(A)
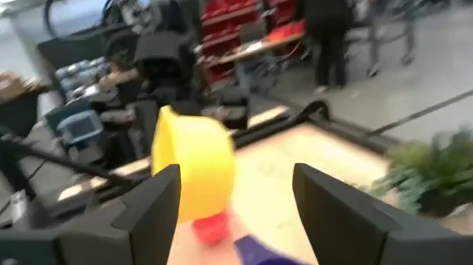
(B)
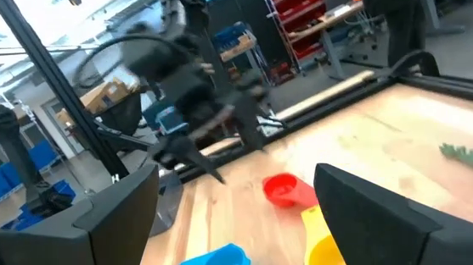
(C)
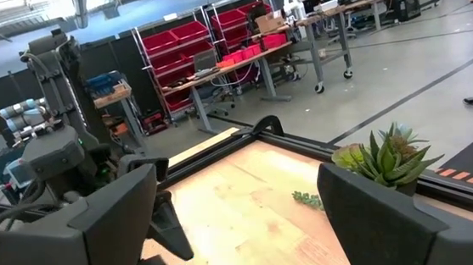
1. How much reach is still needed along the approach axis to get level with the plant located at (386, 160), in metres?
0.194 metres.
